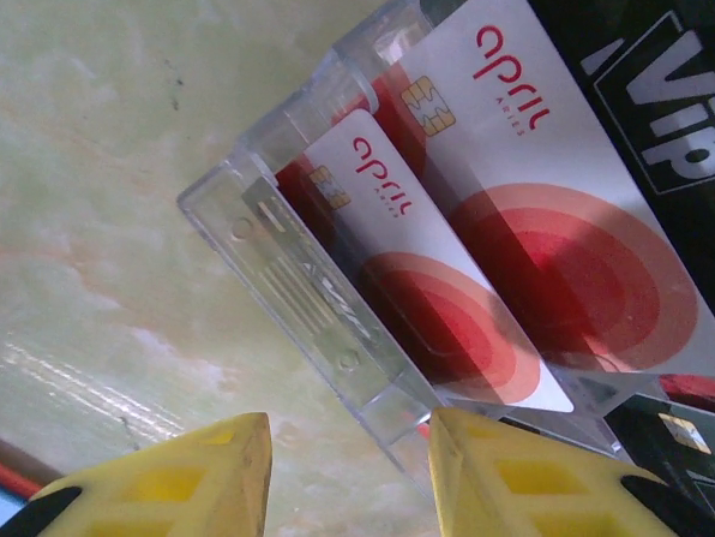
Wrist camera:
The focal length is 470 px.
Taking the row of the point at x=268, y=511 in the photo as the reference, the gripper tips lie above it.
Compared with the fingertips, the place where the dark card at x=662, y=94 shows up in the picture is higher.
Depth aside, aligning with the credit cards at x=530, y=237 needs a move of 4 cm right and 3 cm up.
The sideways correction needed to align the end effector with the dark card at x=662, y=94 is 5 cm right.
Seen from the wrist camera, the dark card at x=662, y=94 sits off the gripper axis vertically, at 6 cm up.
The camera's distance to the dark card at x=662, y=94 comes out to 8 cm.
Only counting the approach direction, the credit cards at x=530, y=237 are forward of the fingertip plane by 2 cm.
